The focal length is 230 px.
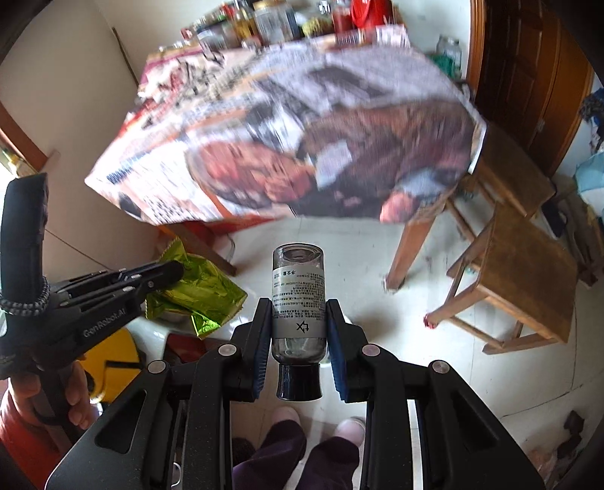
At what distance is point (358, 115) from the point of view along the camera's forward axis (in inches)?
8.23

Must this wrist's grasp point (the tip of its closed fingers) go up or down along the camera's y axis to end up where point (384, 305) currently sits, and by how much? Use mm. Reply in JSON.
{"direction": "down", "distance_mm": 167}

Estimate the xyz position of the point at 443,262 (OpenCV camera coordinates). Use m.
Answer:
(0.588, 0.054, 0.786)

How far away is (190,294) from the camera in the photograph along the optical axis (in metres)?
0.182

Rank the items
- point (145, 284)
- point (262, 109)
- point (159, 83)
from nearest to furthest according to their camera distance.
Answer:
point (145, 284)
point (262, 109)
point (159, 83)

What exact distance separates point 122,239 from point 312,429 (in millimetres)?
1118

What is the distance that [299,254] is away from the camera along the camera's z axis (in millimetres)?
120

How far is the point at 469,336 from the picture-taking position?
64.1 cm

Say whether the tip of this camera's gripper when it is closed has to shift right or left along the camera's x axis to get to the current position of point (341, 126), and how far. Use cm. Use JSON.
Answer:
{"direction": "right", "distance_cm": 4.8}

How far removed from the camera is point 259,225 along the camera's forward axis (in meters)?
1.056

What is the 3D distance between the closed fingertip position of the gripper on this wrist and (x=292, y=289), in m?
0.025

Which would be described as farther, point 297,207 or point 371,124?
point 297,207

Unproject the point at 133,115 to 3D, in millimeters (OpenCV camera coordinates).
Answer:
(-460, -382, 457)

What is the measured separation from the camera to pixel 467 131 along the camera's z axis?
0.174 meters

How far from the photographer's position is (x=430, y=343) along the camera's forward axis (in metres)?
0.679

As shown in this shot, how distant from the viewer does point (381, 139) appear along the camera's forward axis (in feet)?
0.728

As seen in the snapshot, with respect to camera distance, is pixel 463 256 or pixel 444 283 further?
pixel 444 283

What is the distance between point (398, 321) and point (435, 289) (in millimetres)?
192

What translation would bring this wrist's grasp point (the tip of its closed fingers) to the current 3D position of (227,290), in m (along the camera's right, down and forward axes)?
(-0.062, 0.001, 0.074)

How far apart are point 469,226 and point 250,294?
89.5 cm

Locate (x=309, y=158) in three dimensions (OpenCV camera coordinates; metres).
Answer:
(0.018, -0.112, 0.272)

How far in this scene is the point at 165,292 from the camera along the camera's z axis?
0.170 m

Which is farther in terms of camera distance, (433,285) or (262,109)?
(433,285)

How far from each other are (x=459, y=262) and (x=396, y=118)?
0.655 metres

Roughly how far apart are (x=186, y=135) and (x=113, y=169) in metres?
0.217

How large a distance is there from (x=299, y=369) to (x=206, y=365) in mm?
48

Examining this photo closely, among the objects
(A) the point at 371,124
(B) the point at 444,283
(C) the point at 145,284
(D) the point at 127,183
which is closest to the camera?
(C) the point at 145,284
